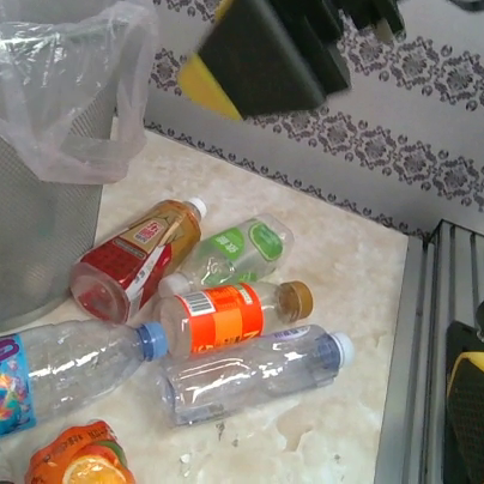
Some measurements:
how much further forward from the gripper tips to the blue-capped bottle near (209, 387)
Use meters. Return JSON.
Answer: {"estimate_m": 0.204}
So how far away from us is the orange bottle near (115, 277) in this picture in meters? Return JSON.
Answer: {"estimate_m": 0.415}
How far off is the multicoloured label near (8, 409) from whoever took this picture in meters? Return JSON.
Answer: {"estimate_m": 0.318}
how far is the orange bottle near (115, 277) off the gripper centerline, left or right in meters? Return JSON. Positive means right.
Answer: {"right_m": -0.088}
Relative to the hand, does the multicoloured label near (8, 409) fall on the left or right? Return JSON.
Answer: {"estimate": "left"}
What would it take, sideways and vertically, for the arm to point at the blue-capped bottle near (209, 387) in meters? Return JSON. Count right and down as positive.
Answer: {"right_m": -0.005, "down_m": 0.228}
